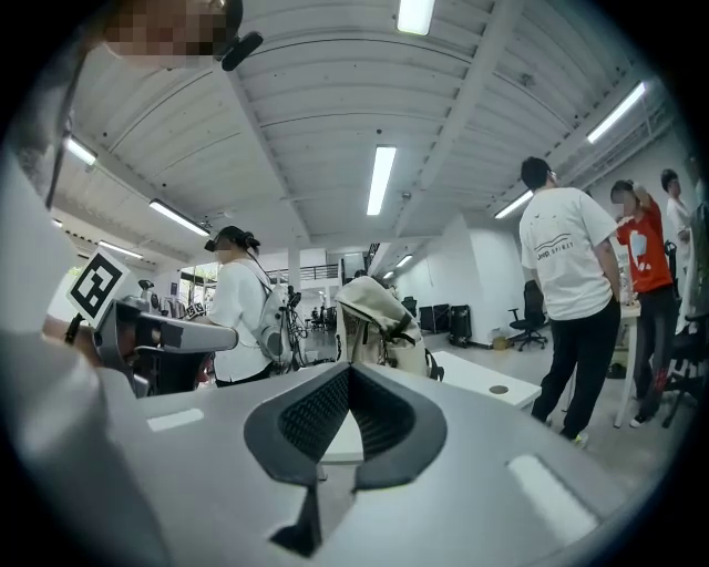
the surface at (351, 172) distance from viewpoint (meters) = 2.03
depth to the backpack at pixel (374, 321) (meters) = 0.45
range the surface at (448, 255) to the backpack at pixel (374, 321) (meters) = 3.90
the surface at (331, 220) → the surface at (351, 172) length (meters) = 1.28
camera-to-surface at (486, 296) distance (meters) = 2.62
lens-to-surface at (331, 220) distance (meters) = 3.22
